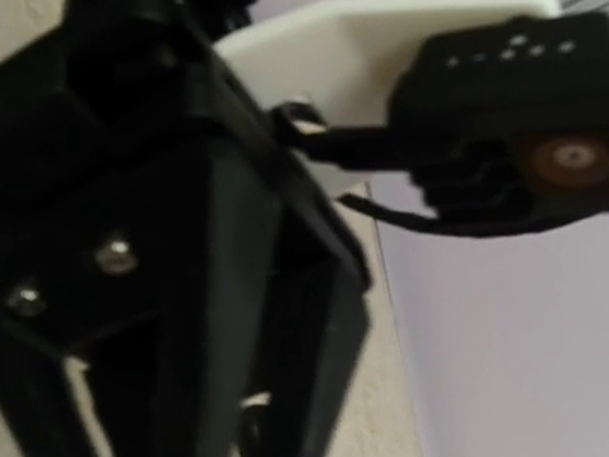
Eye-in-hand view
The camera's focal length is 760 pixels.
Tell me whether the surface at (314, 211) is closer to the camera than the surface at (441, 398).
Yes.
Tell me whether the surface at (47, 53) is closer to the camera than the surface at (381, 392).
Yes.
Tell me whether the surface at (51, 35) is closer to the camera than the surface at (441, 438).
Yes.
